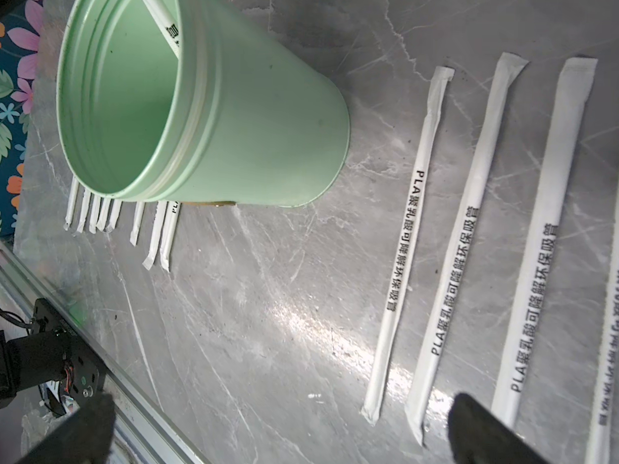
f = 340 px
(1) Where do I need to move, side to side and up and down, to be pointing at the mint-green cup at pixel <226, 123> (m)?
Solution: 0.021 m to the left / 0.056 m up
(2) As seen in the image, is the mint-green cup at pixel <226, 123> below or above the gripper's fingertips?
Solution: above
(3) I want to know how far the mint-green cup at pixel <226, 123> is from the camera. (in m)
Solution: 0.151 m
